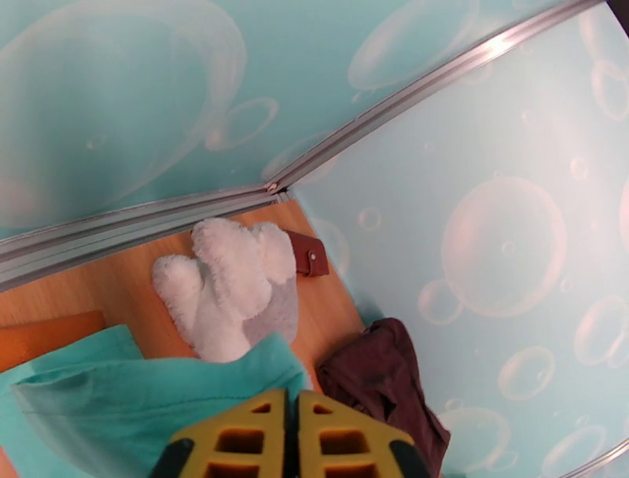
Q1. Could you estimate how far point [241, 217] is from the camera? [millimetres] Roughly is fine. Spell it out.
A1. Five hundred six millimetres

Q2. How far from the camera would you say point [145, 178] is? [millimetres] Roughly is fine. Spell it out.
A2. Three hundred fifty-six millimetres

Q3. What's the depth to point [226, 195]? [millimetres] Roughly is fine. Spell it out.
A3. Five hundred sixty-eight millimetres

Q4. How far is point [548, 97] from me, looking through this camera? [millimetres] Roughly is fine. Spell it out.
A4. Four hundred forty millimetres

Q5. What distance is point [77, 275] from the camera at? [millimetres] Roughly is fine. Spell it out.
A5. Two hundred fifty-eight millimetres

